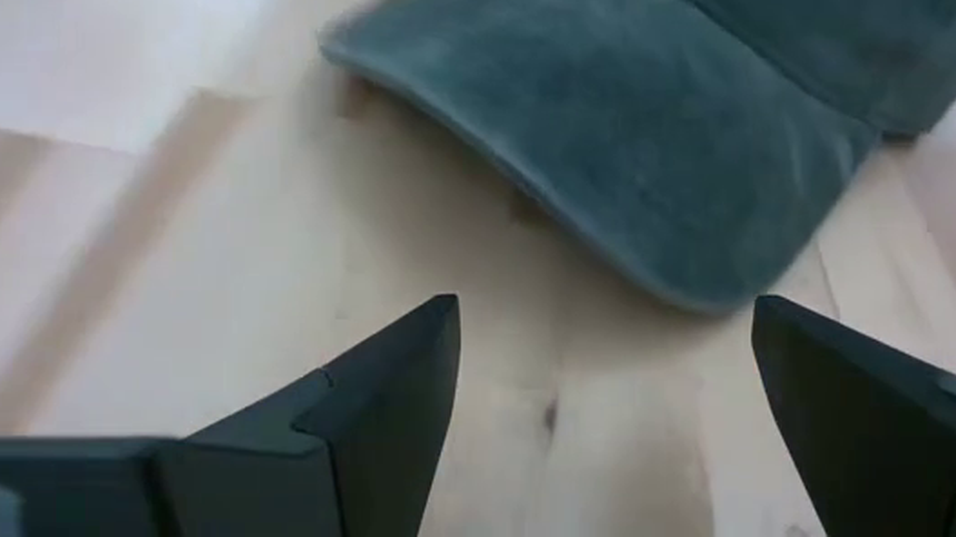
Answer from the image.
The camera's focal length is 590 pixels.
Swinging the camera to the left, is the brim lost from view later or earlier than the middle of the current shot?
earlier

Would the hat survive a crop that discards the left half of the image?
yes

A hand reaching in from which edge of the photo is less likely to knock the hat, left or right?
left

